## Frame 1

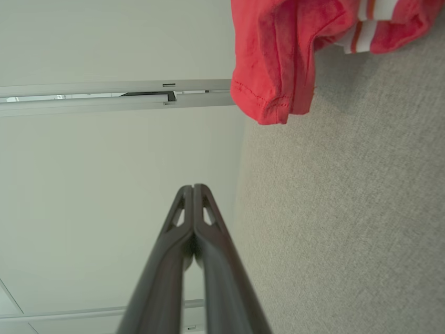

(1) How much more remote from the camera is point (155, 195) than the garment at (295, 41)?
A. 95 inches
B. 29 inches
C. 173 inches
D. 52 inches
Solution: B. 29 inches
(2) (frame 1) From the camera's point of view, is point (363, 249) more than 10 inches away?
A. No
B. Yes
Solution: A. No
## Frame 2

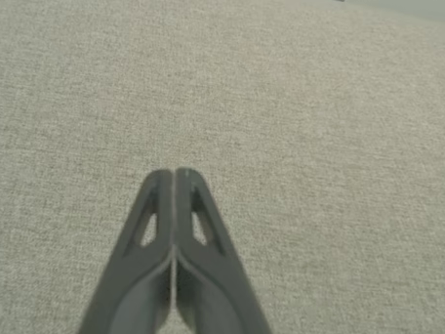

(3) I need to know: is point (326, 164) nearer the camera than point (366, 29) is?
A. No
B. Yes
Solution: B. Yes
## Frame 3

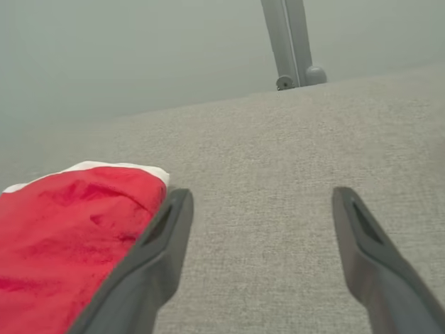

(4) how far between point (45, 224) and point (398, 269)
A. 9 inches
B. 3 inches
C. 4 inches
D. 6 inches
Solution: A. 9 inches
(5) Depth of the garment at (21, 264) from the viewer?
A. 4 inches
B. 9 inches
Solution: B. 9 inches
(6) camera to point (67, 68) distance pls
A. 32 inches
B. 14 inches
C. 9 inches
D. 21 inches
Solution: A. 32 inches
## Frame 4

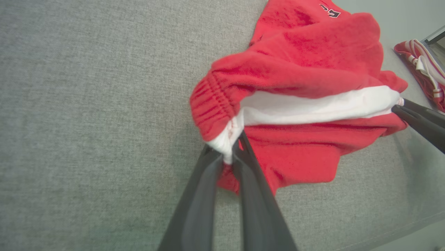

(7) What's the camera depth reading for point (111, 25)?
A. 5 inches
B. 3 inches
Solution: A. 5 inches
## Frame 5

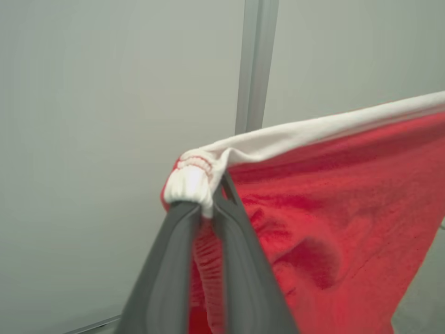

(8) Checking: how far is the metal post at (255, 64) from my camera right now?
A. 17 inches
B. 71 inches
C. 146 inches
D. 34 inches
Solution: A. 17 inches
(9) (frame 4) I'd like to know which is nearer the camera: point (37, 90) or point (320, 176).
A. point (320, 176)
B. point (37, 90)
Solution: B. point (37, 90)
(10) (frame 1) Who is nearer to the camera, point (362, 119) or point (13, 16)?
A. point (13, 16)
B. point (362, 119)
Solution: B. point (362, 119)
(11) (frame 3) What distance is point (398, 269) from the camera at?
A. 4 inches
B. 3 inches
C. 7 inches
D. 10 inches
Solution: B. 3 inches
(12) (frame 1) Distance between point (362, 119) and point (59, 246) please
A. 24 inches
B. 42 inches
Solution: B. 42 inches
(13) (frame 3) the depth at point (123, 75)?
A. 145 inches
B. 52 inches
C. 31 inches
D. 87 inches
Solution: C. 31 inches
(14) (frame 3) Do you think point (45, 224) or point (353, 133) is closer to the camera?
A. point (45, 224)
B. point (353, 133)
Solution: A. point (45, 224)
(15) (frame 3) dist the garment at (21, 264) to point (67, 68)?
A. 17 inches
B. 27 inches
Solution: B. 27 inches
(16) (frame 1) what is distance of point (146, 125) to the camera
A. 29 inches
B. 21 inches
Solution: A. 29 inches
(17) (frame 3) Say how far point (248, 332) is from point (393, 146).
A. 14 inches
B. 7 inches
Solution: B. 7 inches
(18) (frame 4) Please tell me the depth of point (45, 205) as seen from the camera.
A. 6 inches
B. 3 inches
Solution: B. 3 inches
